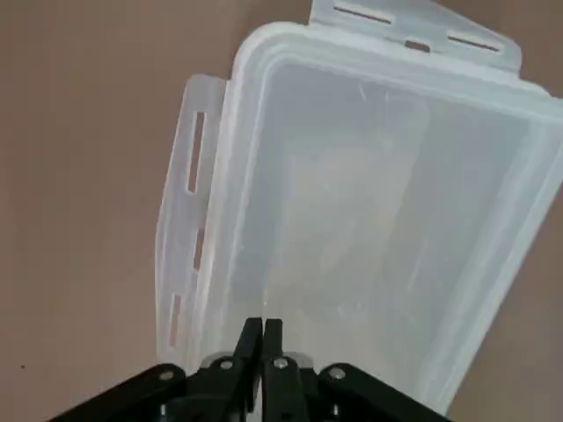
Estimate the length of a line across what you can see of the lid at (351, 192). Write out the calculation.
True size ≈ 28.4 cm
Edges: (171, 163), (539, 224)
Apparent size = √((539 − 171)² + (224 − 163)²) = 373 px
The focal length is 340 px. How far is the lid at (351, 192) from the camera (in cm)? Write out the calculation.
Distance from the camera = focal length × true size ÷ apparent size = 340 × 28.4 ÷ 373 = 25.9 cm
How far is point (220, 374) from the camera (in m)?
0.103
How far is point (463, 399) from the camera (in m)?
0.364
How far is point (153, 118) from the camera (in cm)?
25.4
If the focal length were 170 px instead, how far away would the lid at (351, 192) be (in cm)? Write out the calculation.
Distance from the camera = focal length × true size ÷ apparent size = 170 × 28.4 ÷ 373 = 12.9 cm
